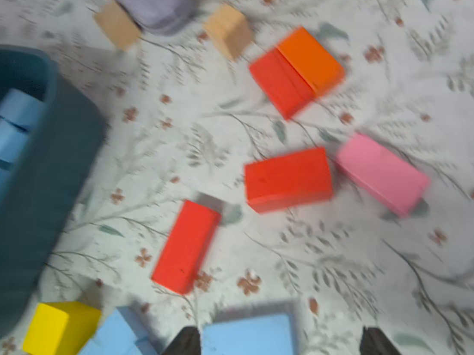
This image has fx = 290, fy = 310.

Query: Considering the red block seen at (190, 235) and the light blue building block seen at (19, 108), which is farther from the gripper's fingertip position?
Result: The light blue building block
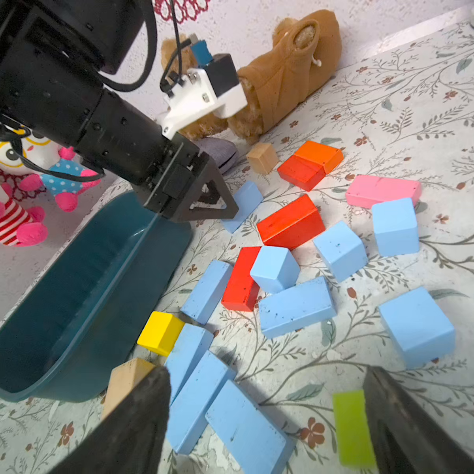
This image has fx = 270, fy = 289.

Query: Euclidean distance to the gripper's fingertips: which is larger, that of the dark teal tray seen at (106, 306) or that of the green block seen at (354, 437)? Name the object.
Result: The dark teal tray
